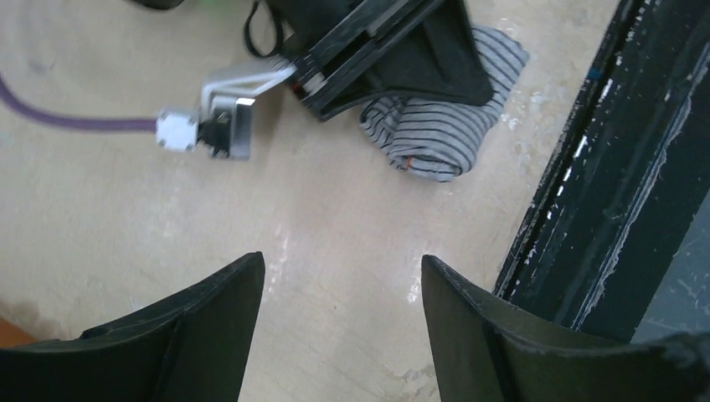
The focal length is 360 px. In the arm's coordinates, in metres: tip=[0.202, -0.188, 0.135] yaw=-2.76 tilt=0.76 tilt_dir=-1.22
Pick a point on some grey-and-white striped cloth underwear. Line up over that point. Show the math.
Grey-and-white striped cloth underwear: pixel (427, 133)
Going straight down, the gripper lands at: (344, 220)
Offset right in the image ≈ 0.052 m
Offset up in the image ≈ 0.062 m
Image right, in the arm's axes = (cos(yaw), sin(yaw)) = (cos(-2.76), sin(-2.76)) = (-0.928, -0.372)
Image up, in the arm's axes = (-sin(yaw), cos(yaw)) = (0.372, -0.928)
Move = offset right * image right + offset up * image up = 0.052 * (-0.928, -0.372) + 0.062 * (0.372, -0.928) = (-0.025, -0.077) m
Target = tip + move = (0.202, -0.188) + (-0.025, -0.077) = (0.177, -0.265) m
Length of the move = sqrt((-0.025)^2 + (-0.077)^2) = 0.081 m
Already lined up (within 0.02 m)? 0.081 >= 0.02, so no
